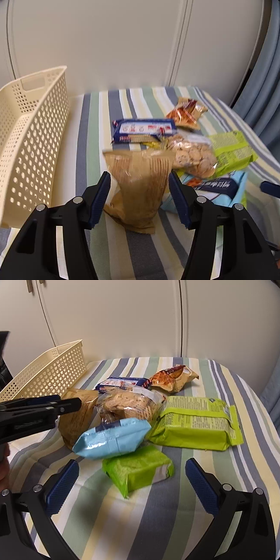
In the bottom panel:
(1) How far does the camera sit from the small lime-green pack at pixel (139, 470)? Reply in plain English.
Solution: About 124 mm from the camera.
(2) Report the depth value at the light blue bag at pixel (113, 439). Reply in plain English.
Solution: Roughly 120 mm.
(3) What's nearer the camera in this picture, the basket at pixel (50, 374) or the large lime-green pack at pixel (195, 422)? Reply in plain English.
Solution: It looks like the large lime-green pack is nearer.
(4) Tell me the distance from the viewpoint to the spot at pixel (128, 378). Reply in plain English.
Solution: It's about 274 mm away.
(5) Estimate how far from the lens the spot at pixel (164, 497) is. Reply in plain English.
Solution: Around 117 mm.
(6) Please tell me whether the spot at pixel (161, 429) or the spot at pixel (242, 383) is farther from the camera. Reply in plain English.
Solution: The more distant is the spot at pixel (242, 383).
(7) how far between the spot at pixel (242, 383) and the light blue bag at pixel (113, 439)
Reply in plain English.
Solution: Approximately 393 mm.
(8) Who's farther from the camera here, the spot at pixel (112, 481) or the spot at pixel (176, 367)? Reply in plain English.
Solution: The spot at pixel (176, 367), by depth.
